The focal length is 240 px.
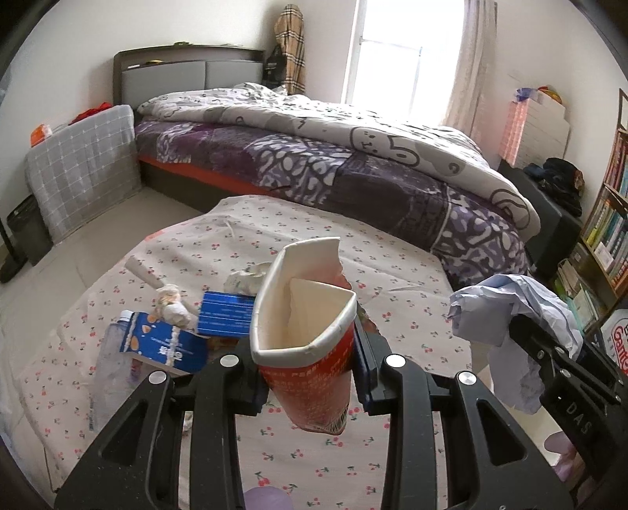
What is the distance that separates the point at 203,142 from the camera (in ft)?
2.328

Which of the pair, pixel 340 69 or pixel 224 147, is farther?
pixel 340 69

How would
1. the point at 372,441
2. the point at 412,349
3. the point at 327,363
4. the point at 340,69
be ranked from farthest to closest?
the point at 340,69
the point at 412,349
the point at 372,441
the point at 327,363

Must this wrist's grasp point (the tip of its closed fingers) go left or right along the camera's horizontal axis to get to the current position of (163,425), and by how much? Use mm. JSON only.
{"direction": "left", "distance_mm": 44}

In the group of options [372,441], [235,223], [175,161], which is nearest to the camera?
[372,441]

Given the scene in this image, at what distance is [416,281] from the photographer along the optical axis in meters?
0.393

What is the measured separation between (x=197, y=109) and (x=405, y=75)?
6.806ft

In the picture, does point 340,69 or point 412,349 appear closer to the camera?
point 412,349

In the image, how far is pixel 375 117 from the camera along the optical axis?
1.236m

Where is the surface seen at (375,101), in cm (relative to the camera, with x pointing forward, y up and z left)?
(214.1, 165.7, -65.1)

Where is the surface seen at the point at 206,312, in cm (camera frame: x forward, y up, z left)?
(23.2, -5.8, 11.3)

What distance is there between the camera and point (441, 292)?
14.95 inches

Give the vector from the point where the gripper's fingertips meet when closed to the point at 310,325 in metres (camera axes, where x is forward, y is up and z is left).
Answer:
(-0.033, 0.006, 0.001)

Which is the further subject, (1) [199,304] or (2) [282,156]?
(2) [282,156]

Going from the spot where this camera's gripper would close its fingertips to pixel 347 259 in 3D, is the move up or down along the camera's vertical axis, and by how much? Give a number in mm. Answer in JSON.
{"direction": "up", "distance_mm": 31}

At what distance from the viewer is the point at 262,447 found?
0.188m

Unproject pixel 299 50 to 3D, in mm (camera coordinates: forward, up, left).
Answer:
(1919, 2239, 163)

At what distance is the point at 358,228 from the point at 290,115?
51.0 cm

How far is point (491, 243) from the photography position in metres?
0.430

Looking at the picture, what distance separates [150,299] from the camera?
0.302m

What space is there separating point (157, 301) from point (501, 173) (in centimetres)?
253.4

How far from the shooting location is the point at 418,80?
5.823 feet

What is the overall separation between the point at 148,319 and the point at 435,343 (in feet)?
1.250

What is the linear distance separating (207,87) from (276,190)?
1573 millimetres

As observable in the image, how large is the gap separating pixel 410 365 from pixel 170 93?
1.810 m

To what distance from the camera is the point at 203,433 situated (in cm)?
4.5

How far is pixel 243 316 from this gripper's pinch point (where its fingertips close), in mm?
143
